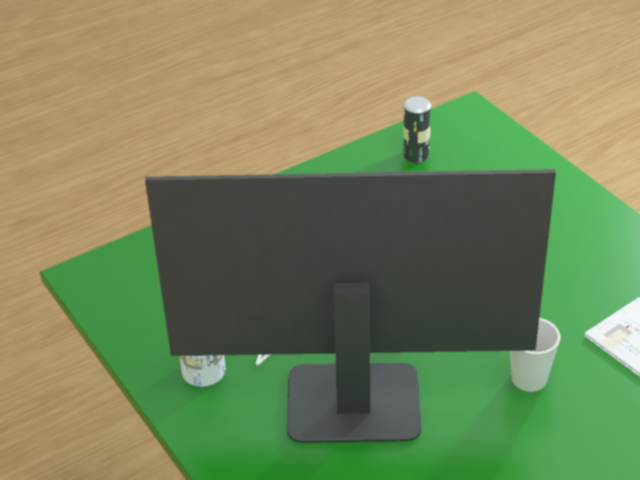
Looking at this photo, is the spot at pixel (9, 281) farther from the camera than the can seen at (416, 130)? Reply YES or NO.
YES.
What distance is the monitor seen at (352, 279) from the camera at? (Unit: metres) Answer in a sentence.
The camera is 2.0 m from the monitor seen at (352, 279).
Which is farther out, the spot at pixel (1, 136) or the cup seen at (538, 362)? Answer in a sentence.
That would be the spot at pixel (1, 136).
